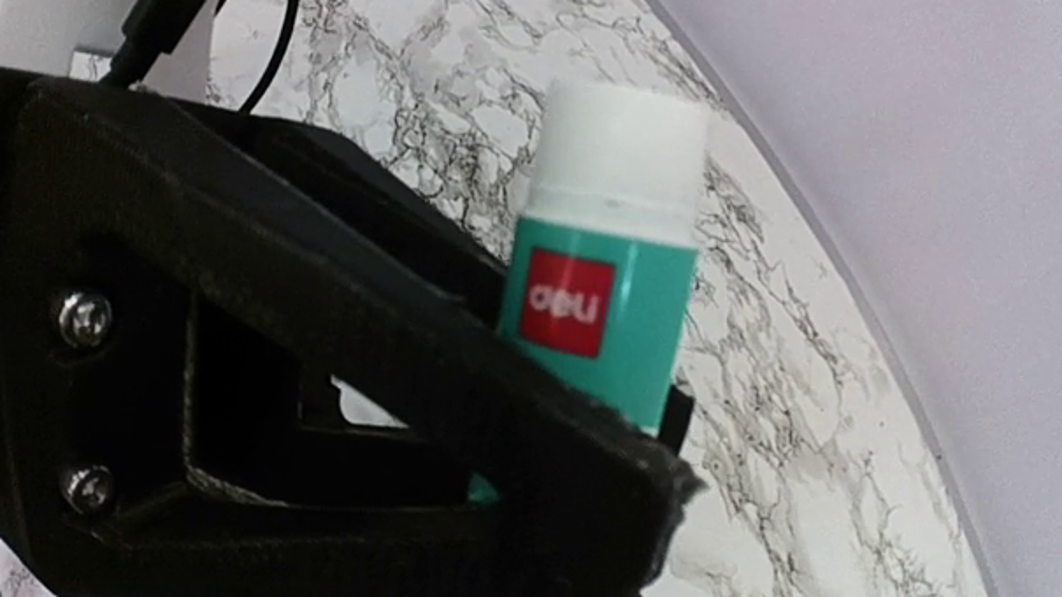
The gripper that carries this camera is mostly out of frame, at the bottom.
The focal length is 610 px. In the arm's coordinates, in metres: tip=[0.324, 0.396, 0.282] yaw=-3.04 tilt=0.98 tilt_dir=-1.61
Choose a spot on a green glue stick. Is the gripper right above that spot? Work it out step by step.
Green glue stick: pixel (606, 257)
Going straight down, the gripper lands at: (499, 578)
Offset right in the image ~ -0.001 m
Offset up in the image ~ 0.028 m
Image right, in the arm's axes = (cos(yaw), sin(yaw)) = (cos(-3.04), sin(-3.04)) = (-0.995, -0.101)
Image up, in the arm's axes = (-sin(yaw), cos(yaw)) = (0.101, -0.995)
Move = offset right * image right + offset up * image up = -0.001 * (-0.995, -0.101) + 0.028 * (0.101, -0.995) = (0.004, -0.028) m
Goal = tip + move = (0.324, 0.396) + (0.004, -0.028) = (0.328, 0.368) m
Distance to move = sqrt(0.004**2 + (-0.028)**2) = 0.028 m
Lined up (within 0.02 m)? 0.028 >= 0.02, so no
